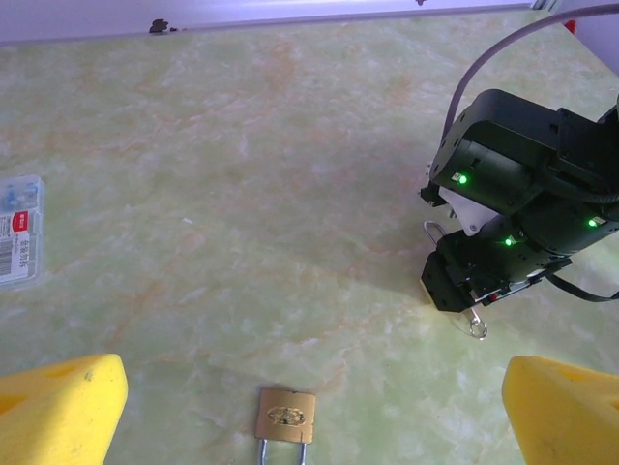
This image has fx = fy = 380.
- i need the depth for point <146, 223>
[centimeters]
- 41.1 cm.
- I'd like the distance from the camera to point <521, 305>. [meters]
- 0.420 m.
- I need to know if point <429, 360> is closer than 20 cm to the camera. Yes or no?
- No.
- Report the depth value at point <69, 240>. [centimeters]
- 38.9 cm.
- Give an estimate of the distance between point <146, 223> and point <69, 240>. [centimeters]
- 7.7 cm.
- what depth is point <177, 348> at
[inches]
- 13.8 in.
